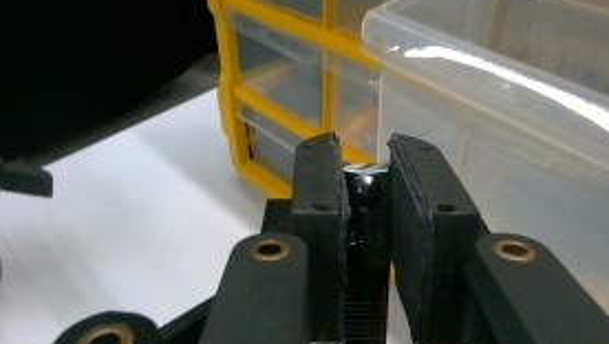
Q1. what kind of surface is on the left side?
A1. it's a plain white, flat surface, like a tabletop.

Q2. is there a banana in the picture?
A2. no, there's no banana in view.

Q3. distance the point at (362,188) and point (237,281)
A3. ~3.7 centimeters

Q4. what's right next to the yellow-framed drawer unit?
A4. a clear plastic bin

